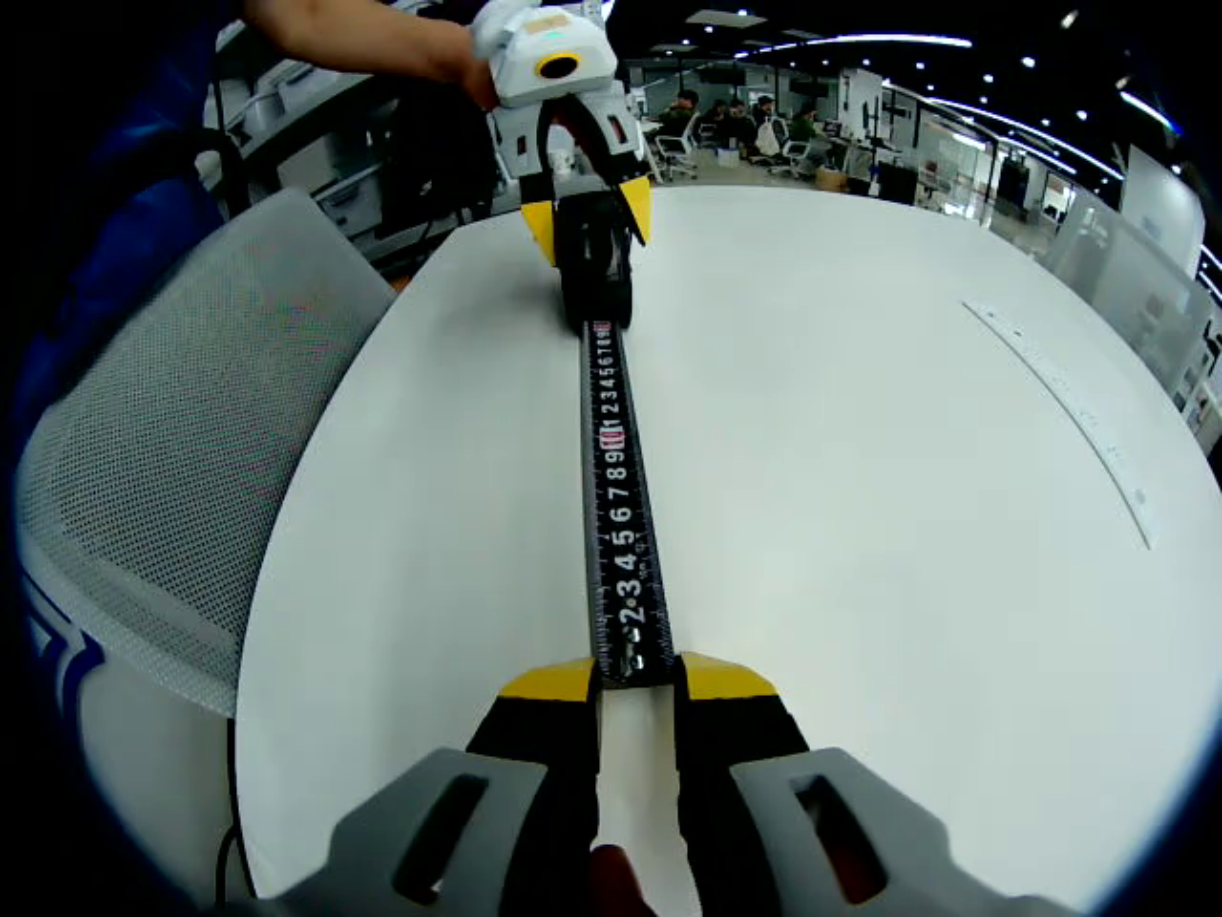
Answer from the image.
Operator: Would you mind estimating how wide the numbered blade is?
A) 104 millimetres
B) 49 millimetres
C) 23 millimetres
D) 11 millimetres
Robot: C) 23 millimetres
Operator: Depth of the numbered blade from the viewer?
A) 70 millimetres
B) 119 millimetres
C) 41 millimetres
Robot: B) 119 millimetres
